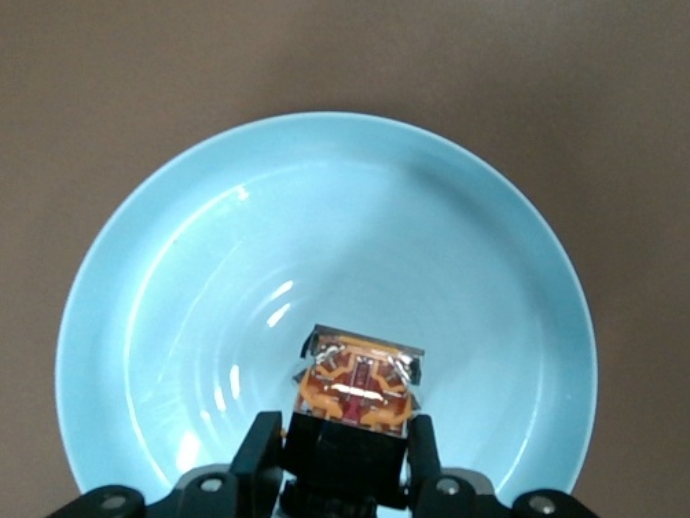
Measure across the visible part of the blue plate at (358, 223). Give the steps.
True size ≈ 17.6 cm
Edge pixels: (66, 307), (586, 307)
Apparent size = 586 − 66 = 520 px
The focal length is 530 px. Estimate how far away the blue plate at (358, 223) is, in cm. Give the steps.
Depth = focal length × true size / apparent size = 530 × 17.6 / 520 = 17.9 cm
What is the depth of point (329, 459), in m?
0.138
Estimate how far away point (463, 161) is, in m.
0.183
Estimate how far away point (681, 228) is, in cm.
20.4
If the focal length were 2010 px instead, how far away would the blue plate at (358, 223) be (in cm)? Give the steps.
Depth = focal length × true size / apparent size = 2010 × 17.6 / 520 = 68.0 cm
